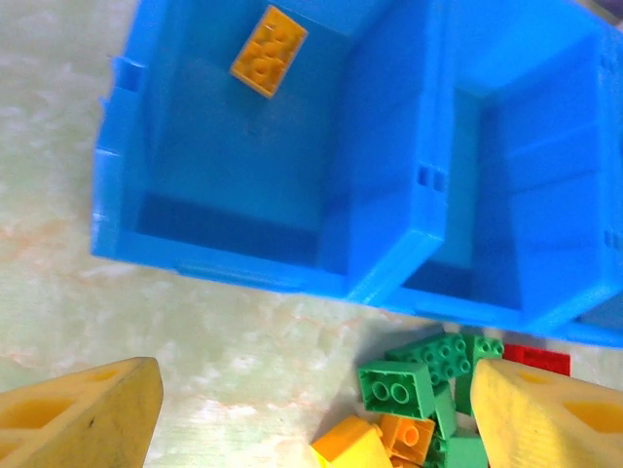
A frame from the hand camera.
**how far ahead along the gripper direction is the orange lego at pixel 268,37
[centimetres]**
The orange lego at pixel 268,37 is 24.3 cm ahead.

**The gripper should point straight at the orange lego at pixel 268,37. How far must it move in each in-plane direction in centimetres?**
Needs 3.8 cm to the left and 6.2 cm up to point at the orange lego at pixel 268,37.

